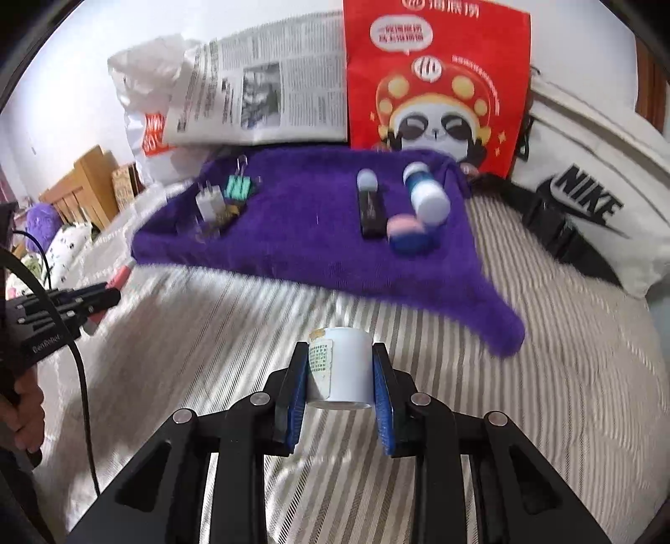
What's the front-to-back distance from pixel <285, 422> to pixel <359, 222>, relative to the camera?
approximately 17.7 cm
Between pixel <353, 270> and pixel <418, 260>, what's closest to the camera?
pixel <353, 270>
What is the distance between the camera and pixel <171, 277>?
approximately 22.2 cm
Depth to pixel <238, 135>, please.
approximately 30.3 cm
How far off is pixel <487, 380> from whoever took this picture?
approximately 14.0 cm
